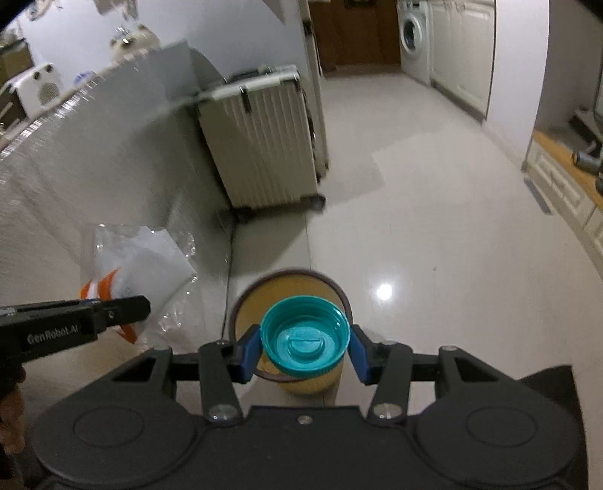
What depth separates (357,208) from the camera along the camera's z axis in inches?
42.39

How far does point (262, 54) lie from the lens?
791mm

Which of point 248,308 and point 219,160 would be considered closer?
point 248,308

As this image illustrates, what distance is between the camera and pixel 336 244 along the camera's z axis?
0.98 metres

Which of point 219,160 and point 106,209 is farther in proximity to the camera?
point 219,160

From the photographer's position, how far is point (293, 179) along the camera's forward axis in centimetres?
98.6

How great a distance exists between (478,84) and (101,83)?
1905 mm

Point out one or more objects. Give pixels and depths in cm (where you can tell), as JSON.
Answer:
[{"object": "washer", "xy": [412, 34], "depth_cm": 175.3}, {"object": "bag", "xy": [139, 267]}, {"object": "bin", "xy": [288, 286], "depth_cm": 62.7}, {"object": "suitcase", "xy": [263, 143], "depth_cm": 86.1}, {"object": "cap", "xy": [305, 335], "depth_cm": 14.0}, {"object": "floor", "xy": [414, 225], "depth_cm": 97.8}]

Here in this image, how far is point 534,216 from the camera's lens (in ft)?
3.00

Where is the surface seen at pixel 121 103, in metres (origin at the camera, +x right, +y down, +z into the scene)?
(-0.364, -0.309, 0.392)

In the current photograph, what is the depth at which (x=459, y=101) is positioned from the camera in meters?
1.58

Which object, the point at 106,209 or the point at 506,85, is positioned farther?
the point at 506,85

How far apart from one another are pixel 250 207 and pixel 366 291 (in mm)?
556

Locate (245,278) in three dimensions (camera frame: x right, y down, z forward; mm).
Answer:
(-211, 57, 942)

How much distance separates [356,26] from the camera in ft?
6.77

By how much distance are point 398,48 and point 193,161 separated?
108.58 inches

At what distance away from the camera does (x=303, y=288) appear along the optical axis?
62.5cm

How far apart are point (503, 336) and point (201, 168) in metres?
1.07
